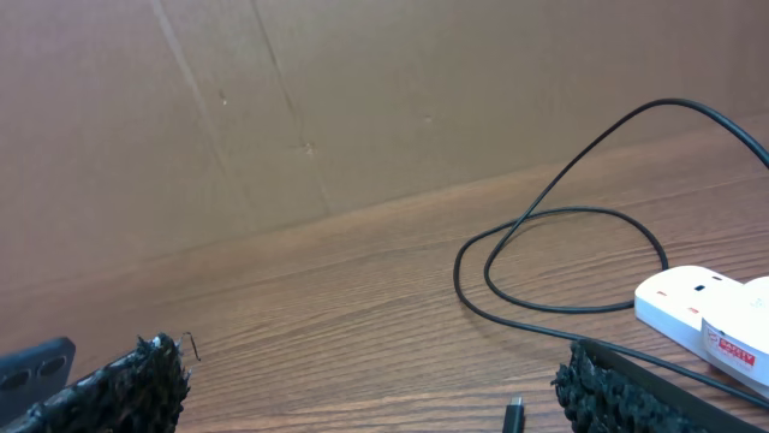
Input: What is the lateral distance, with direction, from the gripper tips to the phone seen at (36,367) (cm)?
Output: 18.8 centimeters to the left
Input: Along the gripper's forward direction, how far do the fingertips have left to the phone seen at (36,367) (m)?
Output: approximately 0.084 meters
